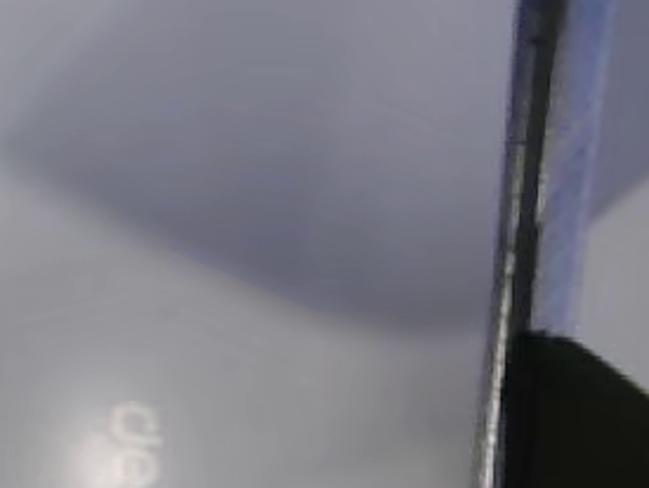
Operator: Estimate, in the real 3D scene, the distance from the surface at (138, 10) to the eraser at (156, 262). Answer in a sentence.
Robot: As the crow flies, the surface at (138, 10) to the eraser at (156, 262) is 23 millimetres.
Operator: Estimate, in the real 3D scene, the distance from the surface at (468, 239) to the surface at (392, 210). Answer in a sentence.
Robot: As the crow flies, the surface at (468, 239) to the surface at (392, 210) is 7 millimetres.
Operator: Estimate, in the real 3D scene, the distance from the surface at (12, 180) to the surface at (577, 307). Answer in a sentence.
Robot: As the crow flies, the surface at (12, 180) to the surface at (577, 307) is 77 millimetres.
